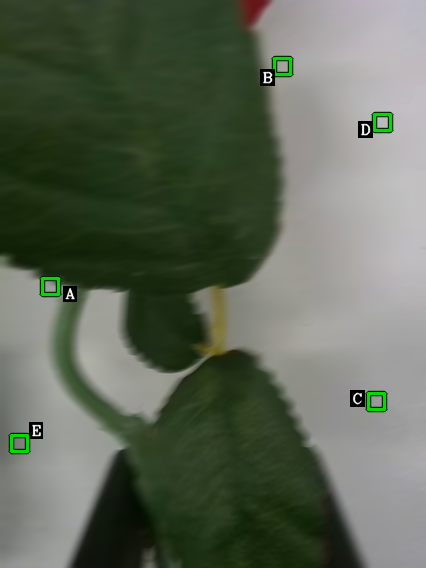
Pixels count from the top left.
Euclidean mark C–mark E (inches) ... 4.8
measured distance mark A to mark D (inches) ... 4.6
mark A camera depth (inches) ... 4.5
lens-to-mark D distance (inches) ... 4.1
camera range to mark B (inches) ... 4.1
